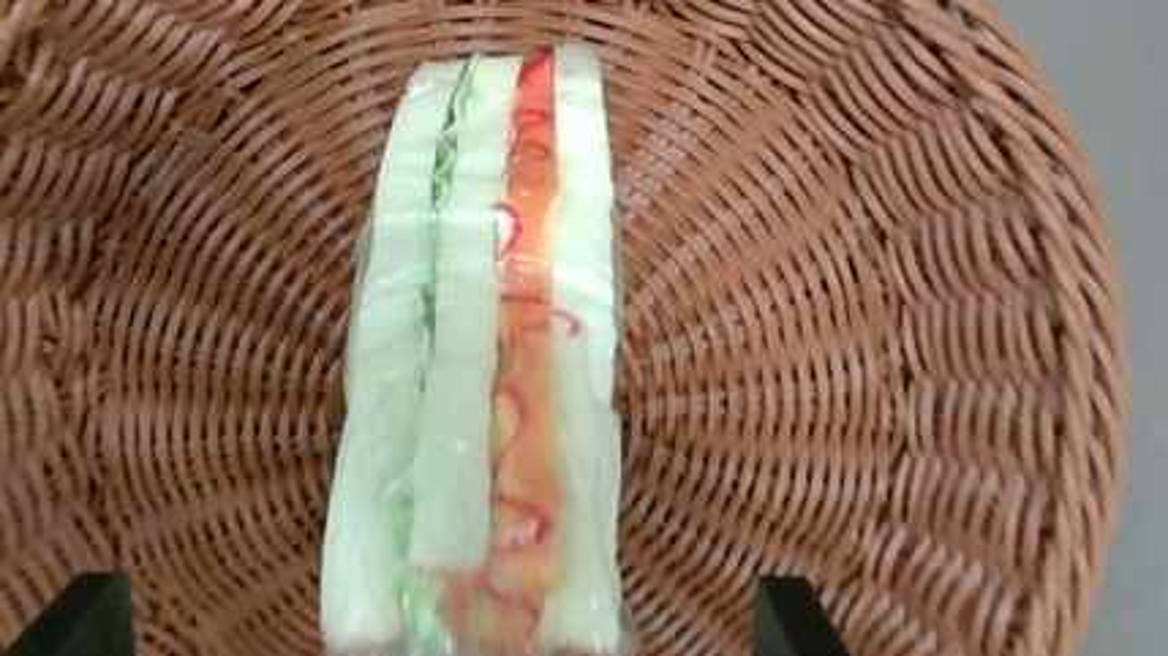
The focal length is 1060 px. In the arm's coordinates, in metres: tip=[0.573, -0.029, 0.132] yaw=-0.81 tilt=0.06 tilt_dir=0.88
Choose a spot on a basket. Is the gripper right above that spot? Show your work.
Basket: pixel (121, 191)
Spot straight below the gripper: (451, 591)
Offset right in the image: about -0.091 m
Offset up in the image: about 0.058 m
Image right, in the arm's axes = (cos(yaw), sin(yaw)) = (cos(-0.81), sin(-0.81)) = (0.689, -0.724)
Image up, in the arm's axes = (-sin(yaw), cos(yaw)) = (0.724, 0.689)
Move = offset right * image right + offset up * image up = -0.091 * (0.689, -0.724) + 0.058 * (0.724, 0.689) = (-0.021, 0.106) m
New position = tip + move = (0.573, -0.029) + (-0.021, 0.106) = (0.552, 0.077) m
Distance to move = sqrt((-0.021)^2 + 0.106^2) = 0.108 m
Lined up (within 0.02 m)? 0.108 >= 0.02, so no
